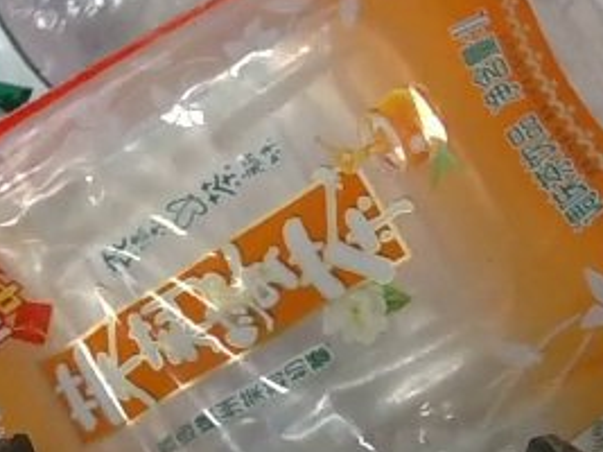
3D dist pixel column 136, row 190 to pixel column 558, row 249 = 7.0 cm
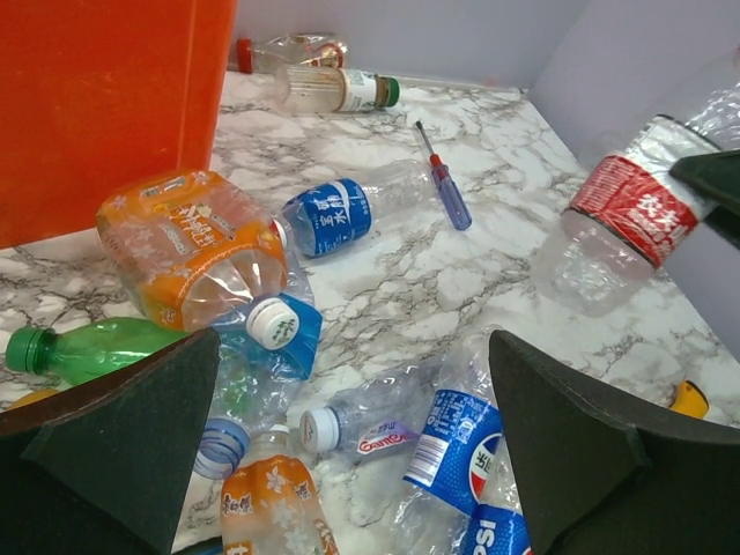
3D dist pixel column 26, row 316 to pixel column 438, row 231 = 41.6 cm
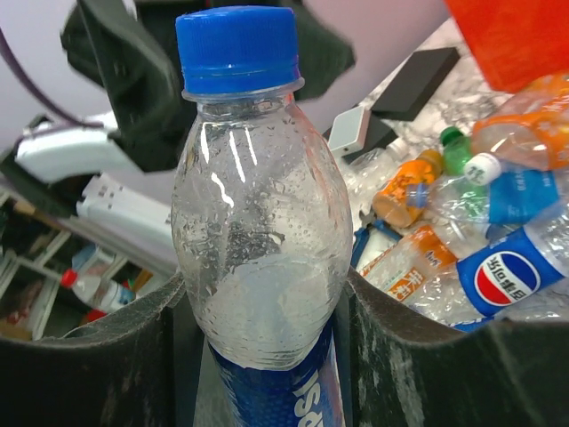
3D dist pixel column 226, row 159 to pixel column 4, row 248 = 273.7 cm
